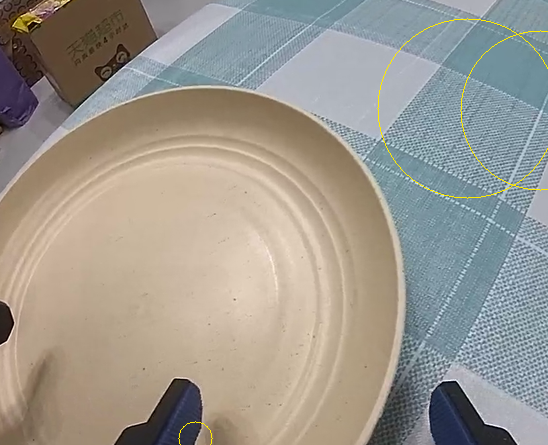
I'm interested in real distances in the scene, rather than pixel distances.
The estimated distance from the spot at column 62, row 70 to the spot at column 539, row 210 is 109.3 centimetres.
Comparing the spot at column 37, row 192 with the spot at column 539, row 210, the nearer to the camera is the spot at column 539, row 210.
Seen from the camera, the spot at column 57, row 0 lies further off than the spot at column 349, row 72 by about 63.4 centimetres.
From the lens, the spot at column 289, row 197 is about 16.1 centimetres away.
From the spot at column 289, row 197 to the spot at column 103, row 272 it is 8.6 centimetres.
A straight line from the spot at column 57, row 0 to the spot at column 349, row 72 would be 101.5 centimetres long.
